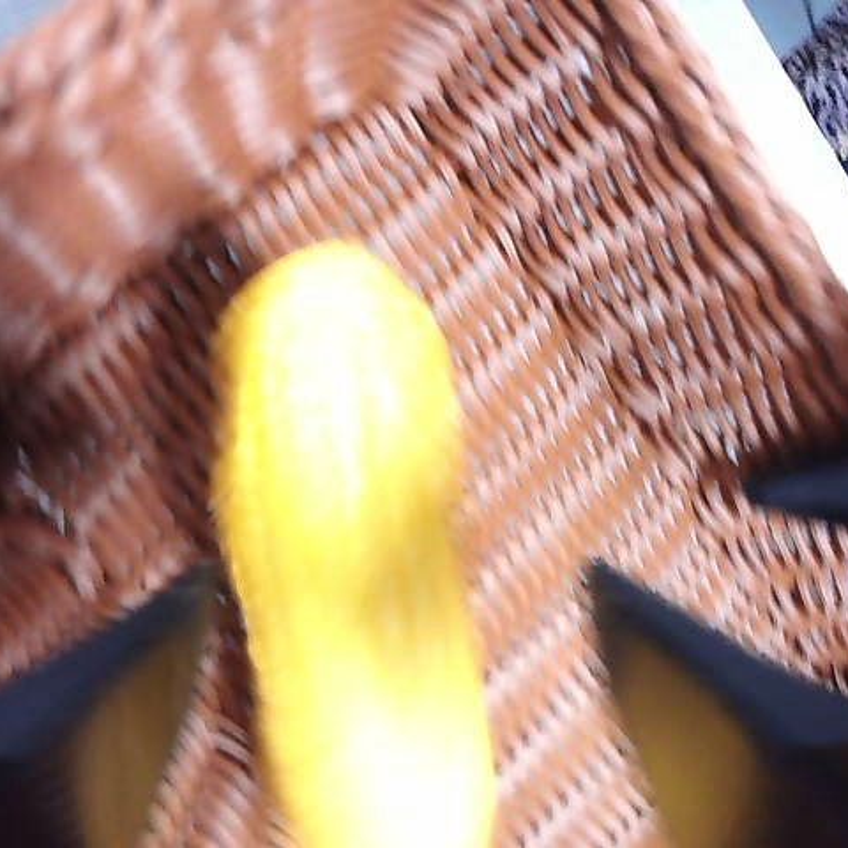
range to the small yellow vegetable from gripper tips ... 48 mm
